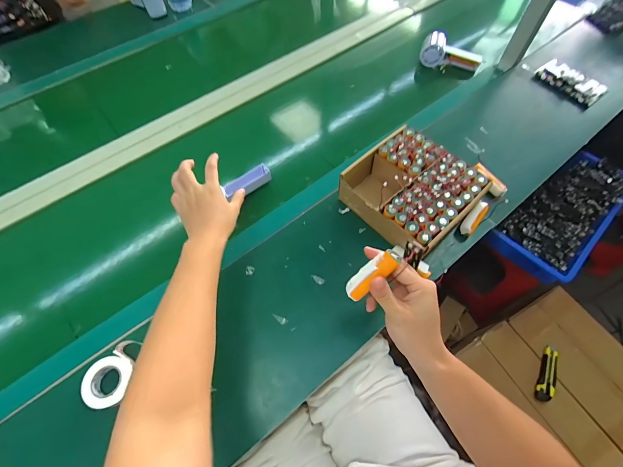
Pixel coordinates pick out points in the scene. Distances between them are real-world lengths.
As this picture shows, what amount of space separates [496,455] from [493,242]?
63.3 cm

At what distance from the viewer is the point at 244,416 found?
431 millimetres

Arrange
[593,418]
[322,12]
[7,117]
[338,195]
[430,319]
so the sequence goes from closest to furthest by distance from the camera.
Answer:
[430,319], [338,195], [593,418], [7,117], [322,12]

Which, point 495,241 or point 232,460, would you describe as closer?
point 232,460

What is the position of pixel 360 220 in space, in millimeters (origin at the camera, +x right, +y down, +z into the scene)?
(92, -25, 582)

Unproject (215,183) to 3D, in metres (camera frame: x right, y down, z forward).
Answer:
(-0.146, -0.077, 0.470)

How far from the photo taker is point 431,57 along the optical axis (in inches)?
31.68

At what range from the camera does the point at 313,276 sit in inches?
20.84

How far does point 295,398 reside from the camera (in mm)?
446

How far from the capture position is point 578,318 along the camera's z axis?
36.64 inches

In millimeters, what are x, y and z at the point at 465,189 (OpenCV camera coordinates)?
(262, -74, 525)

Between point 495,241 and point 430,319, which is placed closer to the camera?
point 430,319

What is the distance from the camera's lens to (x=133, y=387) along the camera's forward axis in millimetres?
293

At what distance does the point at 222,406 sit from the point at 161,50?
1101 millimetres

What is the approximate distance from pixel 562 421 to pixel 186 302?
0.981 metres

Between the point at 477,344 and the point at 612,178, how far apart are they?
642mm

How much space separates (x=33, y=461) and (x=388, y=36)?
126.6 cm

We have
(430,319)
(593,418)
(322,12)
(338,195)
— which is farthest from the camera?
(322,12)

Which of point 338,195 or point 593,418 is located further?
point 593,418

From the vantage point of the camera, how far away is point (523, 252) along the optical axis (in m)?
0.793

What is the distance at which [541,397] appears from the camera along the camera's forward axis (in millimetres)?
807

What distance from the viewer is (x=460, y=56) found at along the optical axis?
0.798 m

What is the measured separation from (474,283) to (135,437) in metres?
1.217
